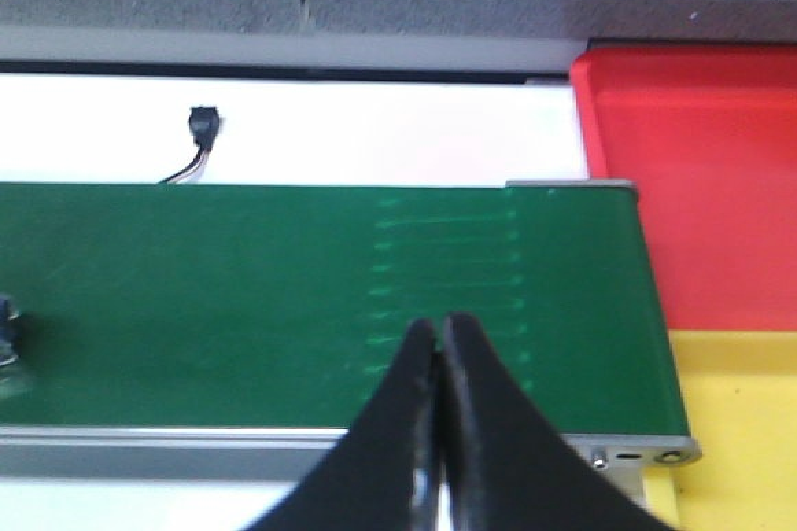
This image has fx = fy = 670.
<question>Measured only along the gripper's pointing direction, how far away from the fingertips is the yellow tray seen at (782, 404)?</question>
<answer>22.0 cm.</answer>
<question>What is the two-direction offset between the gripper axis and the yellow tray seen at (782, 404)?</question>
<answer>Right 19.1 cm and down 17.9 cm.</answer>
